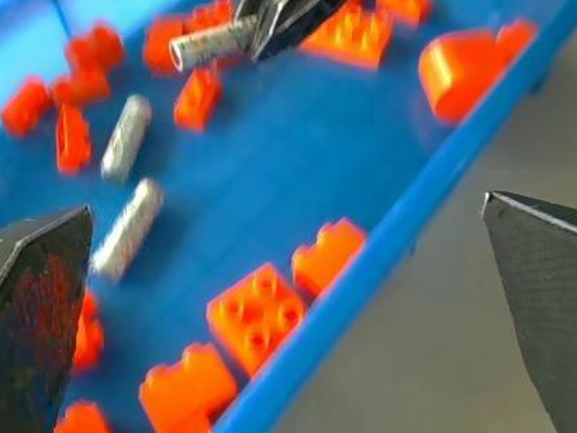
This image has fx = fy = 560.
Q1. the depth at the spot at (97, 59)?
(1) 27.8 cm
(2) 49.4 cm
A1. 1

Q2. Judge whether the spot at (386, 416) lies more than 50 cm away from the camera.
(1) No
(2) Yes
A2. 1

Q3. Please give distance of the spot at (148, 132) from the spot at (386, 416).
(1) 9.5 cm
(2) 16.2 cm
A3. 2

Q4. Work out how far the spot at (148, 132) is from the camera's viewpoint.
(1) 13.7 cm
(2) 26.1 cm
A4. 2

